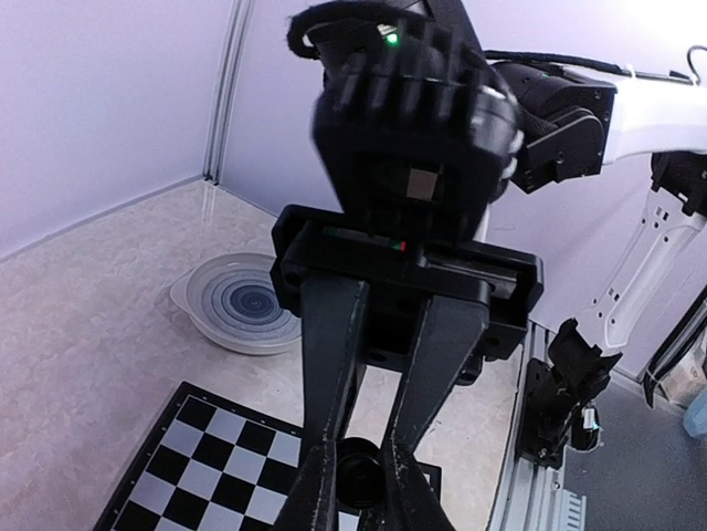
Who's farther from the camera here, the point at (x=52, y=437) or the point at (x=614, y=481)? -> It would be the point at (x=614, y=481).
The point at (x=640, y=272) is less than 20cm from camera, true? -> no
Based on this photo, what's the distance between the point at (x=640, y=272) and the point at (x=52, y=437)? -> Roughly 62.1cm in a straight line.
From where this photo was taken, how far away is the point at (x=346, y=331)? -> That's 11.0cm.
